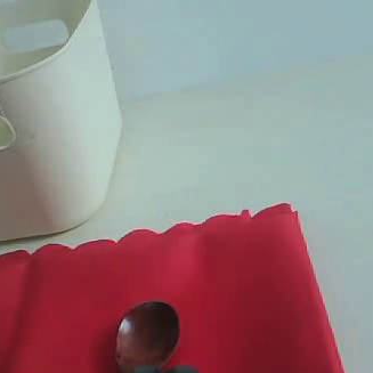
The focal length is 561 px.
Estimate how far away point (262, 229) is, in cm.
40.8
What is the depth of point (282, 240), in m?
0.394
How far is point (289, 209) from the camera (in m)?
0.431
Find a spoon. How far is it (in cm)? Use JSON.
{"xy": [148, 333], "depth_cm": 35.4}
